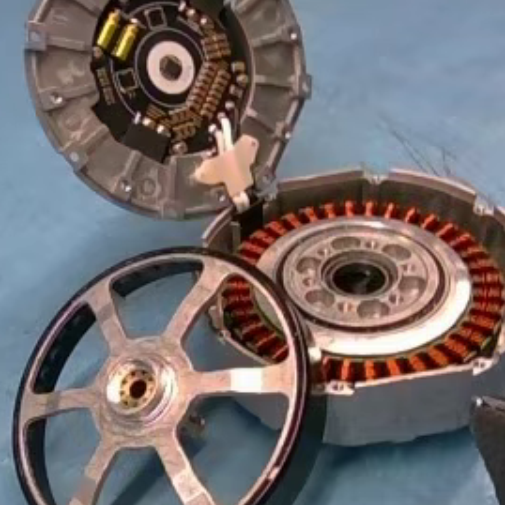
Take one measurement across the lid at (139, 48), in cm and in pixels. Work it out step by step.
True size ≈ 8.7 cm
Endpoints: (38, 1), (295, 121)
Apparent size = √((295 - 38)² + (121 - 1)²) = 284 px
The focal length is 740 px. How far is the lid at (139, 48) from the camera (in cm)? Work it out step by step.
Depth = focal length × true size / apparent size = 740 × 8.7 / 284 = 22.7 cm
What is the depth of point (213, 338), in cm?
20.9
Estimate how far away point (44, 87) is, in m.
0.20
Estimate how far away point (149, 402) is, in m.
0.19
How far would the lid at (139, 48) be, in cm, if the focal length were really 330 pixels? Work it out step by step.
Depth = focal length × true size / apparent size = 330 × 8.7 / 284 = 10.1 cm
